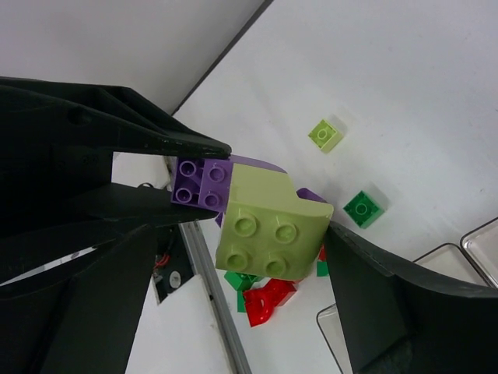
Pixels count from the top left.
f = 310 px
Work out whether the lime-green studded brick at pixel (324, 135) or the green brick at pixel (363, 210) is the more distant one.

The lime-green studded brick

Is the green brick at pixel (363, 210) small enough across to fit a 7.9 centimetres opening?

Yes

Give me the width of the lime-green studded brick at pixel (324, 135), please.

3.6 centimetres

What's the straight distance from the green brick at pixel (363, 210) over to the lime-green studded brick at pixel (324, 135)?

11.9 centimetres

